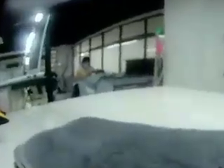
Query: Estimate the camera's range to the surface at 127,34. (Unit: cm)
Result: Approximately 443.5 cm
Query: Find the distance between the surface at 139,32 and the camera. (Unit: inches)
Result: Approximately 161.3 in
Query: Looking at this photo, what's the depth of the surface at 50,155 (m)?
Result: Approximately 0.146 m
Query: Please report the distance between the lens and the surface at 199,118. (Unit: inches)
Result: Approximately 12.7 in
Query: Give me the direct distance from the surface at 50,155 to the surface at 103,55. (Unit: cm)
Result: Approximately 529.7 cm
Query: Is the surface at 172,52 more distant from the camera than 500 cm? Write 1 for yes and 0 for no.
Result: 0
